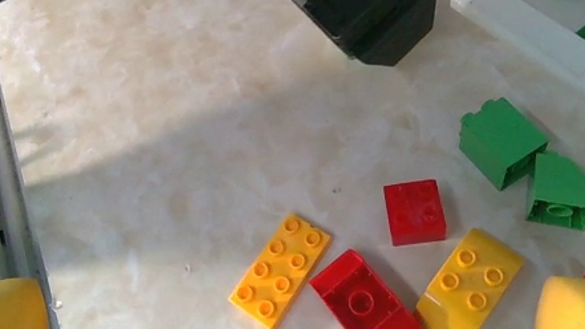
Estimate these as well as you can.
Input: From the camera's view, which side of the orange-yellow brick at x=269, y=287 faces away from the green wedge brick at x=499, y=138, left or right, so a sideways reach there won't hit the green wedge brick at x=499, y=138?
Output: left
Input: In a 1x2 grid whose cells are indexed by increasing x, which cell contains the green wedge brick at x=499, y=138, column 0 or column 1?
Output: column 1
